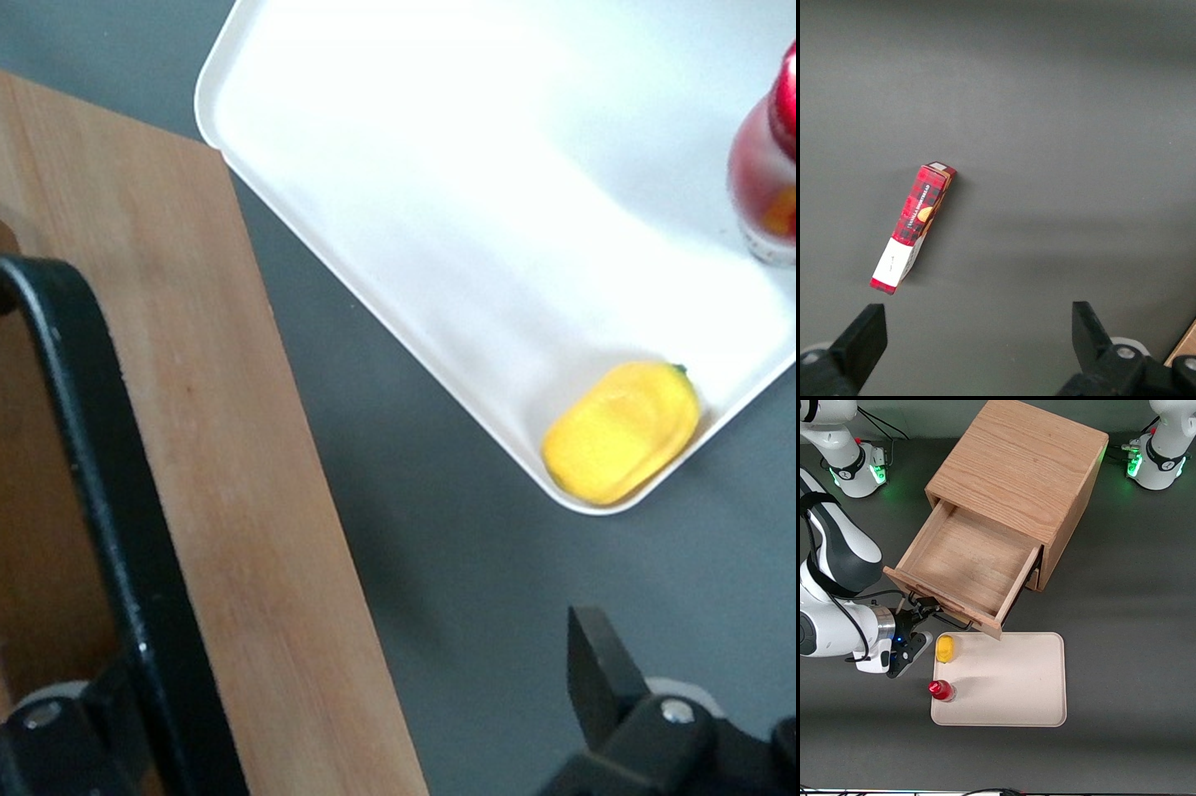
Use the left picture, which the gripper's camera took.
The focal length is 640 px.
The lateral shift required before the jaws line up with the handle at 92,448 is 4.7 cm left.
